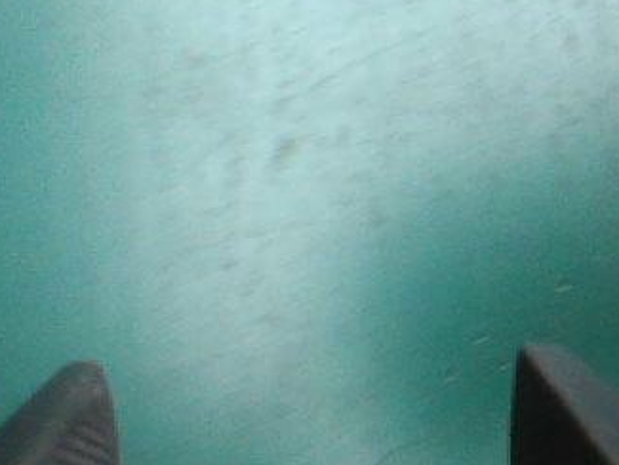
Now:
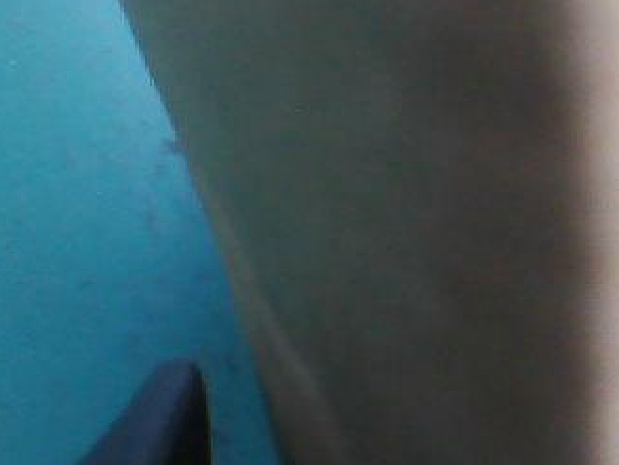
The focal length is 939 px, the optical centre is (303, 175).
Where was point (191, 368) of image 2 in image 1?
on the gripper
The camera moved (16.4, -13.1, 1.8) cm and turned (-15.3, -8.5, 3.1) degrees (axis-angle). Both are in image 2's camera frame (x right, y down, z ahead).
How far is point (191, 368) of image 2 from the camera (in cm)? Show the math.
In image 1: it moves with the camera, so can't triangulate
Estimated depth: about 11.4 cm
